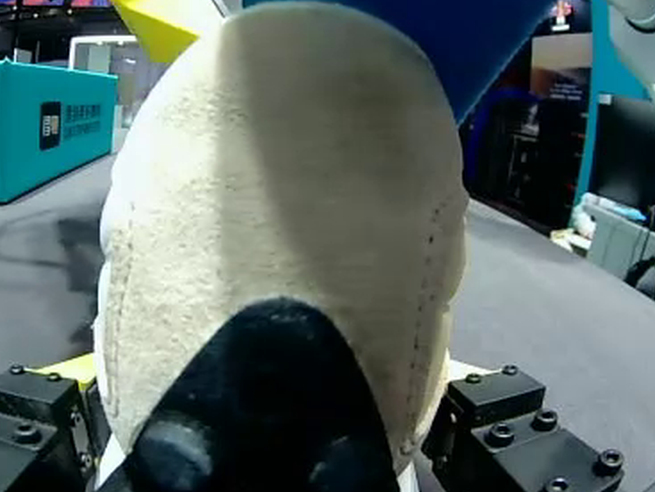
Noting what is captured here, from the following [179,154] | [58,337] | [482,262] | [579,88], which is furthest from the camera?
[579,88]

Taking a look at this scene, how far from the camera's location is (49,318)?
14.5cm

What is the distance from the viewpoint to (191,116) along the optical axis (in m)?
0.057

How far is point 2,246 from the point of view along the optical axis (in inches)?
7.61

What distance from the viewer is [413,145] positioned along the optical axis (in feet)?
0.203

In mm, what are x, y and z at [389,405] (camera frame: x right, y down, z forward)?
(12, 30, 65)

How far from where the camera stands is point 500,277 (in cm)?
28.9

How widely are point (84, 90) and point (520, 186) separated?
4.863 m

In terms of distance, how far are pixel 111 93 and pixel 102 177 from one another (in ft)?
0.703

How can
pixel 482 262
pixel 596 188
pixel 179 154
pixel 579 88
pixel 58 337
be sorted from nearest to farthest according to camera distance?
pixel 179 154
pixel 58 337
pixel 482 262
pixel 596 188
pixel 579 88

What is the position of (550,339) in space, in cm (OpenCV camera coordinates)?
(14.0, 6.0, 20.1)

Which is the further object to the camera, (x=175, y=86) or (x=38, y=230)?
(x=38, y=230)

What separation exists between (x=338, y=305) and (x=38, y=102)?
1.367ft

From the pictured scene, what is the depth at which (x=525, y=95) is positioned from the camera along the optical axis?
4.231 metres

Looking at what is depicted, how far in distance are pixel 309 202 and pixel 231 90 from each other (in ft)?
0.075

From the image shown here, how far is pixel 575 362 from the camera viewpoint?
6.95 inches

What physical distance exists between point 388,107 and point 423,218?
0.065 feet

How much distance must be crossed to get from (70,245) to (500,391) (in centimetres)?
26.7

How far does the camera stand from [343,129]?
0.196 ft

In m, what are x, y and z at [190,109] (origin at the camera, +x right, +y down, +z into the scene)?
(-0.023, -0.023, 0.057)

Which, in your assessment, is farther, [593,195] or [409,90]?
[593,195]

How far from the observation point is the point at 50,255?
202 mm

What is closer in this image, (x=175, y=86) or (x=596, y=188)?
(x=175, y=86)
